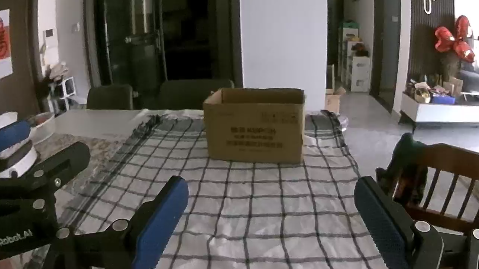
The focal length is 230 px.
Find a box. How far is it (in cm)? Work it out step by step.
Location: (250, 125)
Edges: (205, 125), (303, 126)
Span in the image = √((303 - 205)² + (126 - 125)²) = 98 px
Real span ≈ 22.7 cm
Distance from the camera = focal length × real span / span in the image = 230 × 22.7 / 98 = 53.3 cm
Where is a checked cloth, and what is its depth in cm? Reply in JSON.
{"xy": [271, 251], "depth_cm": 30.8}
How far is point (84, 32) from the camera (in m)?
1.519
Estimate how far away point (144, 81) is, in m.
1.790
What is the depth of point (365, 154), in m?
1.875
